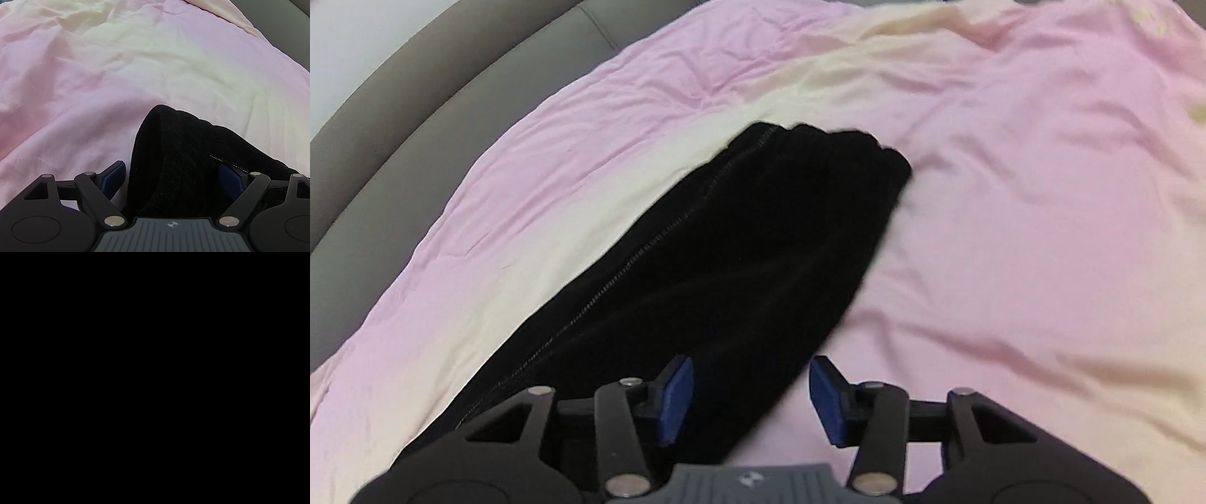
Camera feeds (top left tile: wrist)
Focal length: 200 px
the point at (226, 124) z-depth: 23.2 centimetres
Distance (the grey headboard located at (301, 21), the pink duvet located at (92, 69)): 93.9 centimetres
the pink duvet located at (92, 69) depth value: 20.2 centimetres
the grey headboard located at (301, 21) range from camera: 60.2 centimetres
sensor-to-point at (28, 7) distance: 19.7 centimetres
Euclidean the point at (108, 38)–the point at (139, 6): 16.5 centimetres
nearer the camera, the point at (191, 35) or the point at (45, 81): the point at (45, 81)
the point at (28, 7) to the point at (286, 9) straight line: 95.4 centimetres
